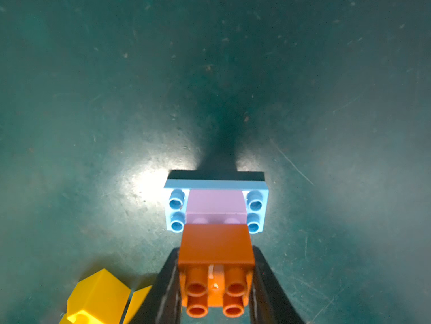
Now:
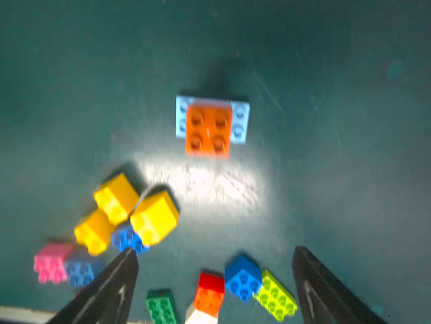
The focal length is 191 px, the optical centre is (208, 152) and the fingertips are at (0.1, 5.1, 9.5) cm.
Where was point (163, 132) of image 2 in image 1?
[149, 220]
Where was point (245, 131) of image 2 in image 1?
[262, 219]
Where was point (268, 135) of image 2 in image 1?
[293, 213]
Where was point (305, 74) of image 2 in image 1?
[346, 137]
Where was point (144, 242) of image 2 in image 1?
out of view
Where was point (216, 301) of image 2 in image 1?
out of view
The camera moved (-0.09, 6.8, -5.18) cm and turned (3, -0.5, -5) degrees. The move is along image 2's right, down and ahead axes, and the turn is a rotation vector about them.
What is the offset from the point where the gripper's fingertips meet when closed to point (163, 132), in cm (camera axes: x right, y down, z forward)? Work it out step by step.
Same point in image 1: (149, 220)
Lens distortion: small
With the camera's turn undone = (149, 220) rotated by (-3, 0.5, 5) degrees = (143, 226)
Parallax in y = 226 - 132 = 94 px
Pixels from centre = 226 - 152 = 74 px
Depth = (focal length * move down - pixels from centre * move ahead) / parallax = (191 * 6.8 - 74 * (-5.18)) / 94 = (1298.8 - (-383.32)) / 94 = 1682.12 / 94 = 17.9 cm
Right of the camera: about -4.2 cm
Down from the camera: about -1.7 cm
From the fingertips = (right, down, depth) - fingertips = (-4.2, -1.7, 17.9) - (0.1, 5.1, 9.5) = (-4.3, -6.8, 8.4) cm
Would the fingertips close on that exact spot? no
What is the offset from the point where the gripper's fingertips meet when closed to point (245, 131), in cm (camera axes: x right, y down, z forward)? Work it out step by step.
Same point in image 1: (262, 219)
Lens distortion: small
With the camera's turn undone = (262, 219) rotated by (-3, 0.5, 5) degrees = (258, 235)
Parallax in y = 235 - 131 = 104 px
Pixels from centre = 235 - 152 = 83 px
Depth = (focal length * move down - pixels from centre * move ahead) / parallax = (191 * 6.8 - 83 * (-5.18)) / 104 = (1298.8 - (-429.94)) / 104 = 1728.74 / 104 = 16.6 cm
Right of the camera = (x - centre x) * depth / focal length = (245 - 208) * 16.6 / 191 = 3.2 cm
Down from the camera = (y - centre y) * depth / focal length = (131 - 152) * 16.6 / 191 = -1.8 cm
From the fingertips = (right, down, depth) - fingertips = (3.2, -1.8, 16.6) - (0.1, 5.1, 9.5) = (3.1, -6.9, 7.1) cm
Would the fingertips close on that exact spot? no
